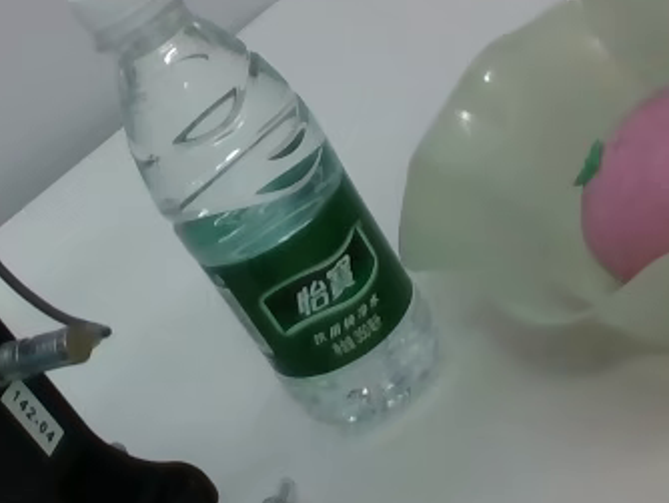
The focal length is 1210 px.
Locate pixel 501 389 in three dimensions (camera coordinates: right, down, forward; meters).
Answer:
(0.056, 0.046, 0.409)

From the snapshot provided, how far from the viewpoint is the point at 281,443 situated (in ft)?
1.464

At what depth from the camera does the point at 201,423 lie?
483 mm

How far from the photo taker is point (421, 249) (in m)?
0.402

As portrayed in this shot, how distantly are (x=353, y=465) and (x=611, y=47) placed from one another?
18.5 centimetres

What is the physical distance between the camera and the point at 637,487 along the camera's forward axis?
0.347 m

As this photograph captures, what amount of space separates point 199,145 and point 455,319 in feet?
0.429

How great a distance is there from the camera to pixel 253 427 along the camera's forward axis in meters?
0.463

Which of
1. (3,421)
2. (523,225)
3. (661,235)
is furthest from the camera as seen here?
(523,225)

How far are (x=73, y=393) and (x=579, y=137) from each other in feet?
0.840

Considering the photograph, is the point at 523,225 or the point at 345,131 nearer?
the point at 523,225

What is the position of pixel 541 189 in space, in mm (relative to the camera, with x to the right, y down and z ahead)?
(75, -22, 451)

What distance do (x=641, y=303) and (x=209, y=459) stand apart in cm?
19.2

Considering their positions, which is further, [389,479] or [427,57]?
[427,57]

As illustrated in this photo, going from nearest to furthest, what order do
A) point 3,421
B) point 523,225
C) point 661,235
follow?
point 3,421 → point 661,235 → point 523,225

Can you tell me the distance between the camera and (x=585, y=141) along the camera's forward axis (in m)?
0.463

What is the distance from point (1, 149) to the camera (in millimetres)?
798

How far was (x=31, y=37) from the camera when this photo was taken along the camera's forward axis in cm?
78.4

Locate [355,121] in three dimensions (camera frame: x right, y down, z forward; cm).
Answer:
(1.1, -6.7, 63.6)

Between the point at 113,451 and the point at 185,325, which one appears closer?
the point at 113,451

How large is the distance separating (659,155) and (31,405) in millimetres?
196

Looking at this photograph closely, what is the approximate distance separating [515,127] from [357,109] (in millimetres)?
198

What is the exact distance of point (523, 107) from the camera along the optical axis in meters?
0.463
